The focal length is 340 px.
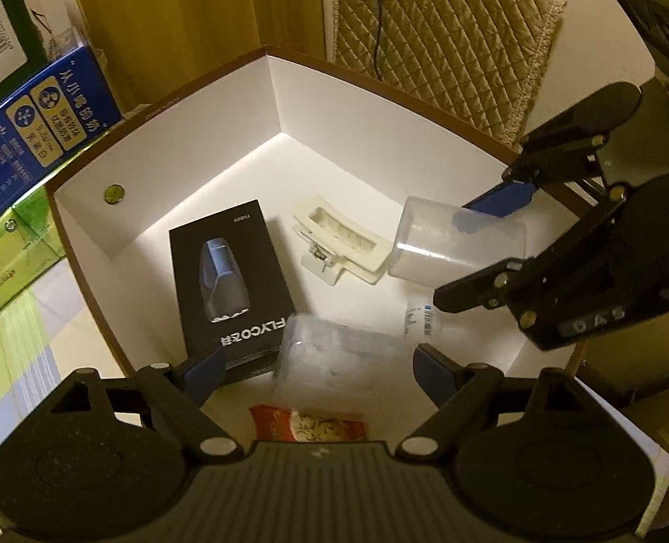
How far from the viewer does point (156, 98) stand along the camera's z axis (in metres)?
0.47

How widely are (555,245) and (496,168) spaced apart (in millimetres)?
116

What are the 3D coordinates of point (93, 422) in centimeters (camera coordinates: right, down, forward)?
(-5.2, 3.4, 5.7)

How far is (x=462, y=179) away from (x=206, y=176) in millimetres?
253

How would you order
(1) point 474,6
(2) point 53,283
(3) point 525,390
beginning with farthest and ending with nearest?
(1) point 474,6
(2) point 53,283
(3) point 525,390

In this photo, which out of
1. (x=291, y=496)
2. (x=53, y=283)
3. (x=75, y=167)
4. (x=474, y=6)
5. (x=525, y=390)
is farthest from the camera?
(x=474, y=6)

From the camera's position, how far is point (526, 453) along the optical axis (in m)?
0.05

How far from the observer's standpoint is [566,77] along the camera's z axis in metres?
0.43

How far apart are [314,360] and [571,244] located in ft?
0.48

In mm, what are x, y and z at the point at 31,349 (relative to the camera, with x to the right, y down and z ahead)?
(-318, 85, 251)

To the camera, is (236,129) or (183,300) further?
(236,129)

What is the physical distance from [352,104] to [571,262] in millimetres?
226

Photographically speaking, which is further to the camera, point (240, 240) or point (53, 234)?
point (53, 234)

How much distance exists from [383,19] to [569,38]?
0.35m

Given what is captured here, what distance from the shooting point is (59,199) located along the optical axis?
0.703ft

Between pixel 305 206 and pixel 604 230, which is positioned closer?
pixel 604 230

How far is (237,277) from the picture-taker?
0.23 metres

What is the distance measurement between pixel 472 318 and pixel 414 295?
2.16 inches

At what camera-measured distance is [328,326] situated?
0.664 feet

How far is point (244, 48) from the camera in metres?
0.56

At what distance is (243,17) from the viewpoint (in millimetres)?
501

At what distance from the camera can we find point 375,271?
26.2cm

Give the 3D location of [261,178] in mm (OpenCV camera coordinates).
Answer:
(-76, -97, 345)
